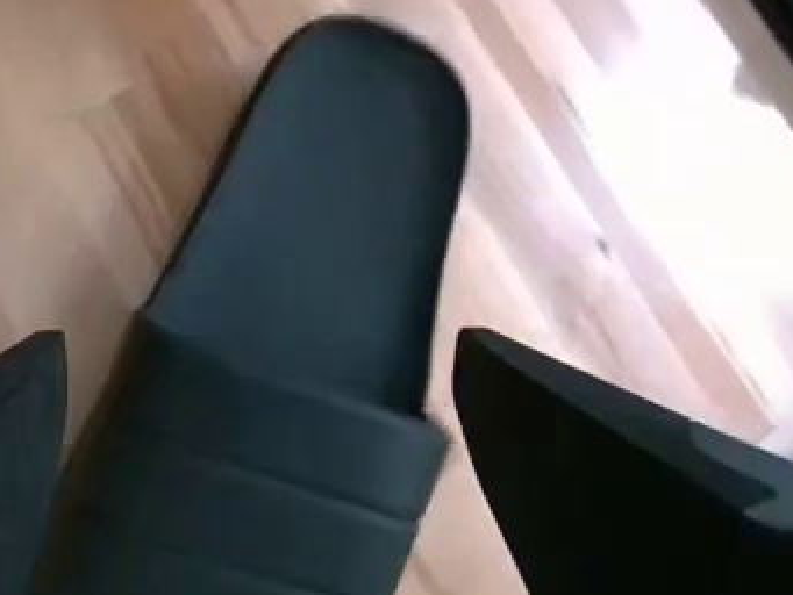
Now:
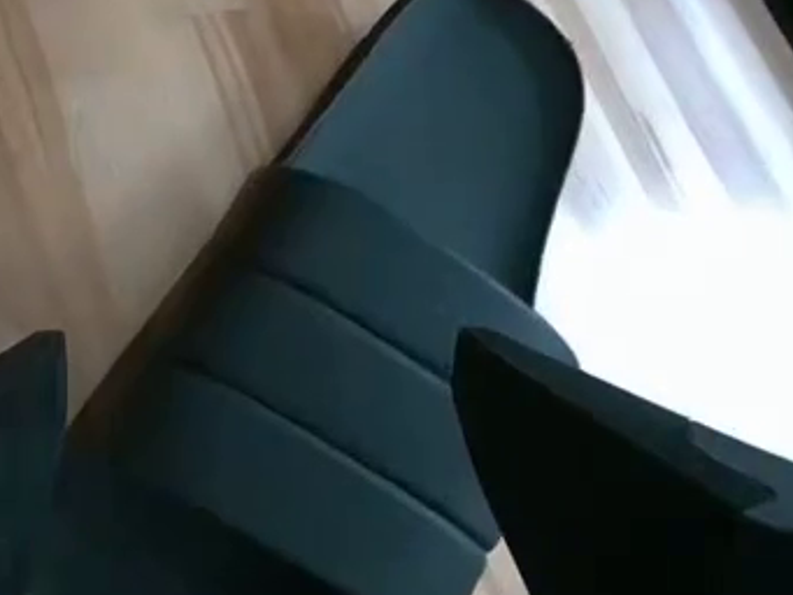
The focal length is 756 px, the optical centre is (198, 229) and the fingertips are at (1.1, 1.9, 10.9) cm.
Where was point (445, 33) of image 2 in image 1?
[325, 88]
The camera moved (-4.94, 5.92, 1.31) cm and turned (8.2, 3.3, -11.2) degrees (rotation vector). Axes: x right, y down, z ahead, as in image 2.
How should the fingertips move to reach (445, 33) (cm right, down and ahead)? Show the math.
Match in image 1: (325, 88)
Lens distortion: small
With the camera's turn undone = (325, 88) rotated by (-8.2, -3.3, 11.2) degrees = (293, 220)
Disparity in y = 220 - 33 = 187 px
Pixels from centre = 220 - 229 = -9 px
Depth = (focal length · move down - pixels from centre · move ahead) / disparity = (756 · 5.92 - (-9) · 1.31) / 187 = (4475.52 - (-11.79)) / 187 = 4487.31 / 187 = 24.0 cm
Right of the camera = (x - centre x) · depth / focal length = (445 - 198) · 24.0 / 756 = 7.8 cm
Down from the camera = (y - centre y) · depth / focal length = (33 - 229) · 24.0 / 756 = -6.2 cm
From the fingertips = (right, down, depth) - fingertips = (7.8, -6.2, 24.0) - (1.1, 1.9, 10.9) = (6.7, -8.1, 13.1) cm
Between the fingers? no
